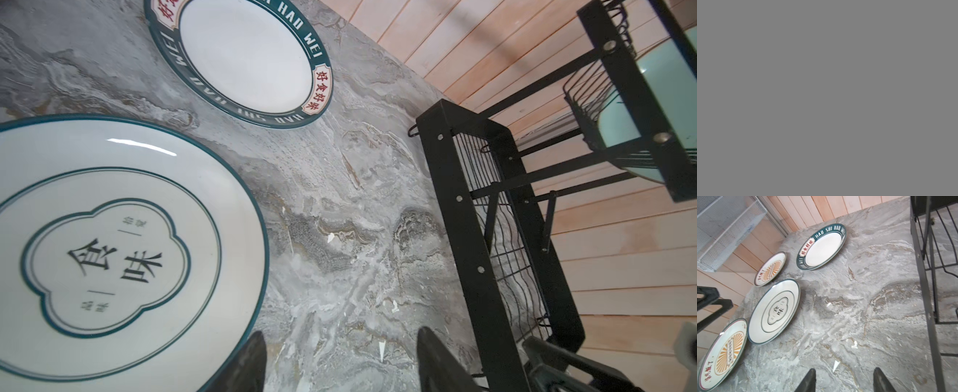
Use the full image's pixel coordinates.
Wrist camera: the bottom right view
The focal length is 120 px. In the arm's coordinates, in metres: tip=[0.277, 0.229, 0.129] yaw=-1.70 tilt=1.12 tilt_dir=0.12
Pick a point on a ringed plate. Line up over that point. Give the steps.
Ringed plate: at (774, 311)
Going straight down, the gripper lands at: (878, 383)
Offset right in the picture ≈ -0.293 m
Offset up in the picture ≈ 0.189 m
Picture right, in the arm's axes = (cos(yaw), sin(yaw)) = (cos(-1.70), sin(-1.70)) = (-0.129, -0.992)
Picture up, in the arm's axes = (-sin(yaw), cos(yaw)) = (0.992, -0.129)
Move = offset right × picture right + offset up × picture up = -0.293 × (-0.129, -0.992) + 0.189 × (0.992, -0.129) = (0.225, 0.266) m
New position = tip + move = (0.277, 0.229) + (0.225, 0.266) = (0.502, 0.495) m
Length of the move = √(0.225² + 0.266²) = 0.348 m
Lined up already (within 0.02 m)? 0.348 ≥ 0.02, so no
